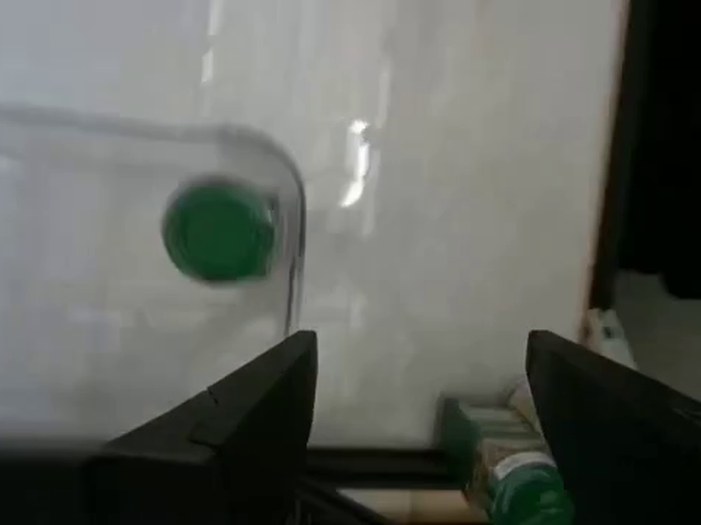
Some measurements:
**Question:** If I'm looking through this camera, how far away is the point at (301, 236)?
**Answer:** About 12.1 in

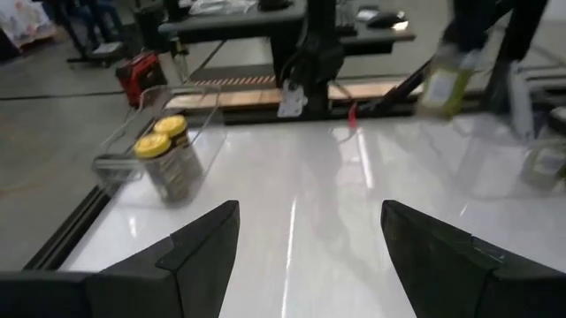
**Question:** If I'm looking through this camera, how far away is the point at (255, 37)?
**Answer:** About 35.0 in

